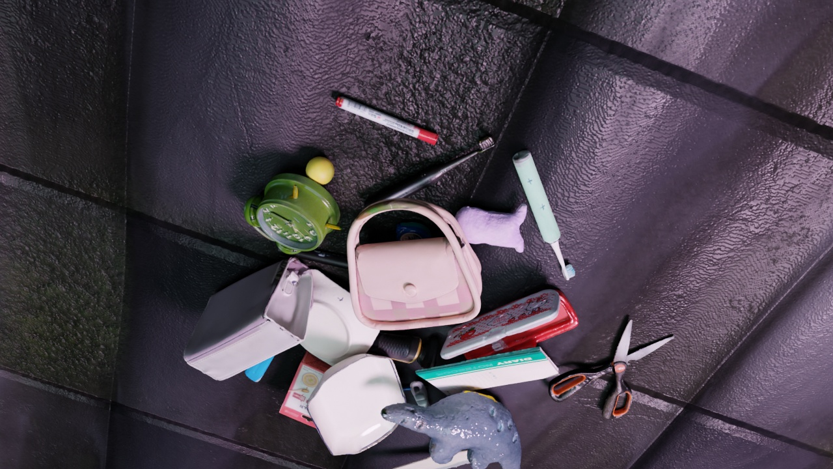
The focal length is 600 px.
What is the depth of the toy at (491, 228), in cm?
86.8
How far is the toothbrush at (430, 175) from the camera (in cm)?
84.3
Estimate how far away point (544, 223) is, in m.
0.846
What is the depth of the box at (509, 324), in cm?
94.0
